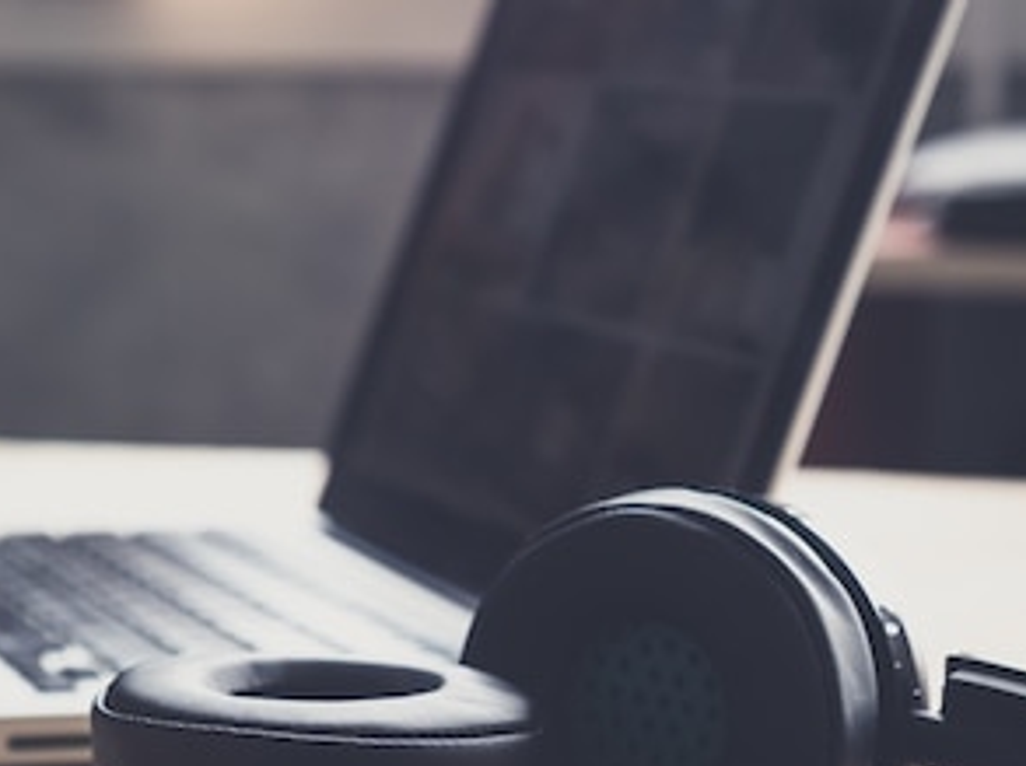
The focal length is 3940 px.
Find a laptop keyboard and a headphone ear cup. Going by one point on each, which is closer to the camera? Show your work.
Laptop keyboard: pixel (141, 596), depth ≈ 97.3 cm
Headphone ear cup: pixel (316, 743), depth ≈ 66.1 cm
Compare the depths: 66.1 < 97.3
Closer: headphone ear cup
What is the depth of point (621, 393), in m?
0.954
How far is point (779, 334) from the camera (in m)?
0.882
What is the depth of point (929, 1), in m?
0.871
